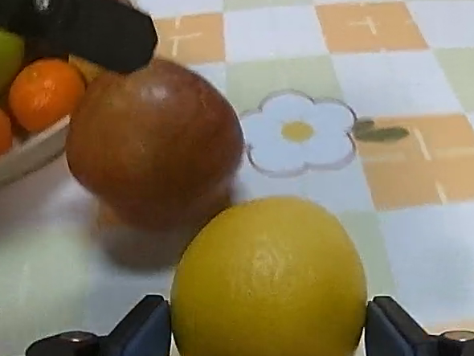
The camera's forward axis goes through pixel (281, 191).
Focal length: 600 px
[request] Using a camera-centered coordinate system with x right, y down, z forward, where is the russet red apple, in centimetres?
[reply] (-3.7, -0.8, 19.3)
